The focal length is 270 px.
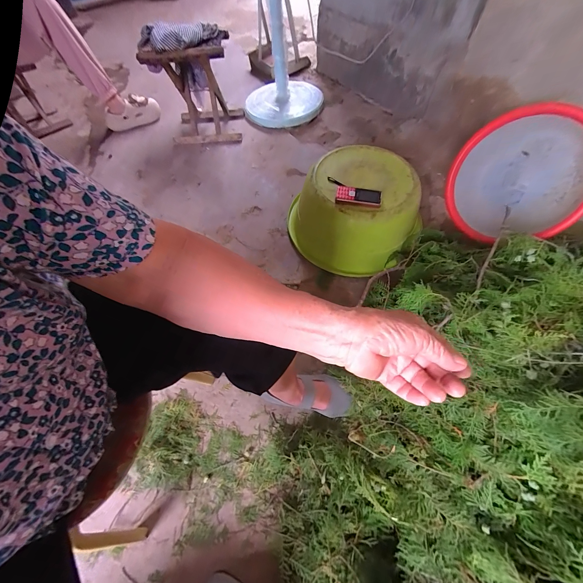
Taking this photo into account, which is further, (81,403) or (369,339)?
(81,403)

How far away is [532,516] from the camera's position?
0.395 metres

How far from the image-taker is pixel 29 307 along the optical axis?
0.696ft

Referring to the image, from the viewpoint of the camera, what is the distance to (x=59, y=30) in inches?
38.37

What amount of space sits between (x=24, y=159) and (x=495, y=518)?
685mm

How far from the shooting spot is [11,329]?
0.703 ft

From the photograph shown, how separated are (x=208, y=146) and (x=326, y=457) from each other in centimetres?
123.5

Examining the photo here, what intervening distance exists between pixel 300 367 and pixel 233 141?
1.015 metres

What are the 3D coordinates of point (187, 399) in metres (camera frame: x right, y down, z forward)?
(-0.259, 0.271, 0.666)

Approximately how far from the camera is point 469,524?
1.339 ft

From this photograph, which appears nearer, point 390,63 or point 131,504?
point 131,504

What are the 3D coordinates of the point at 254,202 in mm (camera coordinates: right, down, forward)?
(-140, -339, 1010)

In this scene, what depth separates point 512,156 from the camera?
81.0 centimetres

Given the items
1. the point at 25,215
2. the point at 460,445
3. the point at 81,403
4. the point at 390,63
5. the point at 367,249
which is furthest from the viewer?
the point at 390,63

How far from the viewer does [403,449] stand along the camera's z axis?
0.501 metres

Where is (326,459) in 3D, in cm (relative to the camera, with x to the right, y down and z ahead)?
(7.3, 34.7, 55.2)

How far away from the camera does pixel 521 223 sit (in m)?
0.849

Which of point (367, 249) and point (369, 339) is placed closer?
point (369, 339)

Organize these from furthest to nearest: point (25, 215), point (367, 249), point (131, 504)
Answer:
point (367, 249) → point (131, 504) → point (25, 215)

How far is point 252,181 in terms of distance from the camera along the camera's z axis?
1049 mm

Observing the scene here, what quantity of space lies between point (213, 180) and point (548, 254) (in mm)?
1081

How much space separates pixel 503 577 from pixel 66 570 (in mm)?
551

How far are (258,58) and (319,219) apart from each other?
118.4 centimetres
